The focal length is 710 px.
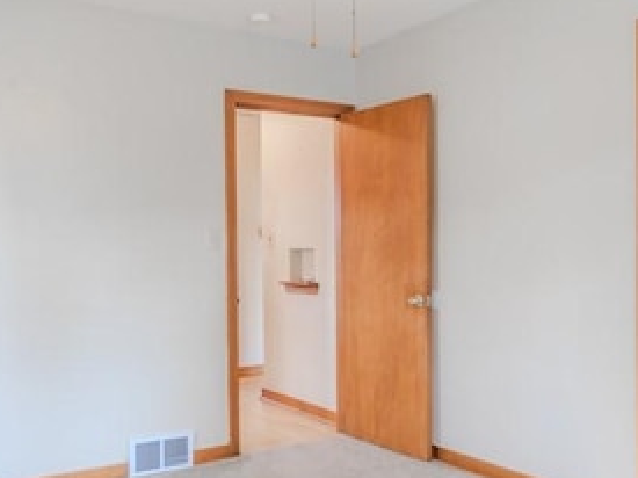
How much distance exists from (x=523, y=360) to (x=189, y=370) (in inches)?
73.7

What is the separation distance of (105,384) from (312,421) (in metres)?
1.84

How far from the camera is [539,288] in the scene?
11.6 ft

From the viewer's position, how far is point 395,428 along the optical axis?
170 inches

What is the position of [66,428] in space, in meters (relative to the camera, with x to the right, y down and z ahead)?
(-1.34, 1.00, 3.68)

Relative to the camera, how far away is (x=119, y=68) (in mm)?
3920

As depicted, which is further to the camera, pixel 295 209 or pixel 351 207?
pixel 295 209

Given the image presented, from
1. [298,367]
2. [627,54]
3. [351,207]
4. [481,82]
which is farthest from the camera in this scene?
[298,367]

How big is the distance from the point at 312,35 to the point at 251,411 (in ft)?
9.38

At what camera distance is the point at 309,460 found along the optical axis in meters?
4.14

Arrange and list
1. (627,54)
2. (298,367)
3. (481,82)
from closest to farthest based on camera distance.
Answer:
(627,54), (481,82), (298,367)

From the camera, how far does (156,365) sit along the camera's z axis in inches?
157

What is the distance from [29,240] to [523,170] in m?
2.53

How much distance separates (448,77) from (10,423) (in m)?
2.99

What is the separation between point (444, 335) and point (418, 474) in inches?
31.8

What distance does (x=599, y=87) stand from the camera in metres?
3.27

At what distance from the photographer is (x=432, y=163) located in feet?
13.7

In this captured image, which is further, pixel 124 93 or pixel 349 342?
pixel 349 342

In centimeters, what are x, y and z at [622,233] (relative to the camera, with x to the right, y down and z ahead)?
(134, -2, 314)

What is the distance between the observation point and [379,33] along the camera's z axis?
4.43 meters

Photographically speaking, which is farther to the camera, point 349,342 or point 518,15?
point 349,342

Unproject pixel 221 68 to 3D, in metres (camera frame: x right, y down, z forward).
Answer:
(-0.57, -0.99, 4.26)

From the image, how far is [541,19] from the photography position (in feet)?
11.6
